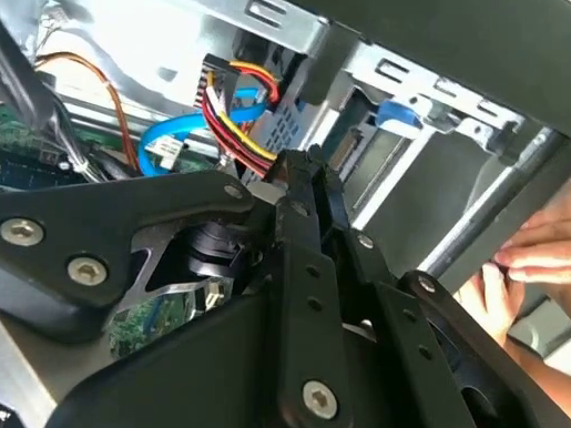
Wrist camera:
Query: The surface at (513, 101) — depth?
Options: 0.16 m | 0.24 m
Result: 0.16 m
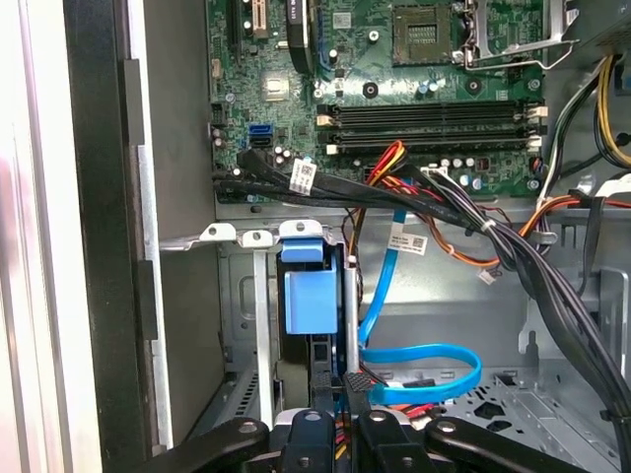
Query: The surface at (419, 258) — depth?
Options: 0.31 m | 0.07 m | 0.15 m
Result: 0.31 m
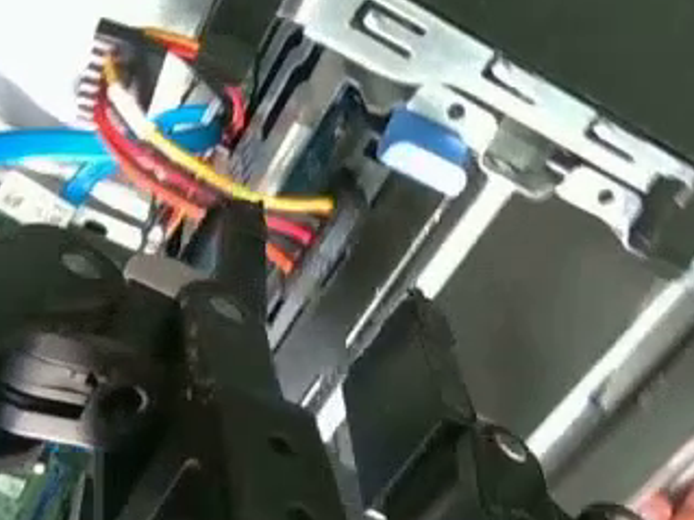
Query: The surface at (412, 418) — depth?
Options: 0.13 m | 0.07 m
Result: 0.13 m
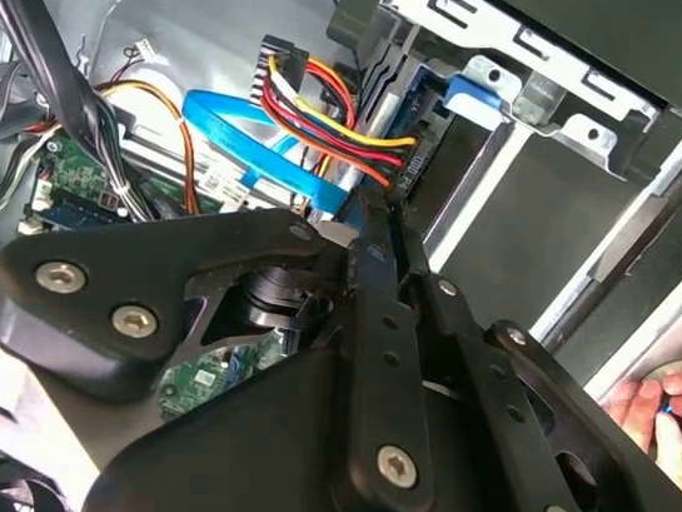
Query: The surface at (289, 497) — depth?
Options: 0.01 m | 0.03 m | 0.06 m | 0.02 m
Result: 0.06 m
